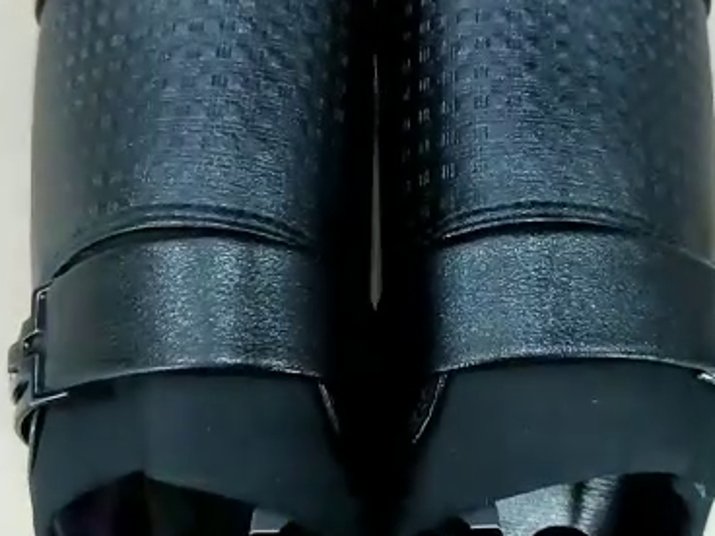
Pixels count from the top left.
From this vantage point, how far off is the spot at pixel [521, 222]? 0.114 m
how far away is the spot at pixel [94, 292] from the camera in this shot 0.112 m
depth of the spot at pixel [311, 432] 0.110 m
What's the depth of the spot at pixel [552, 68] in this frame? 0.116 m
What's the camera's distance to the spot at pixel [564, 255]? 0.112 m
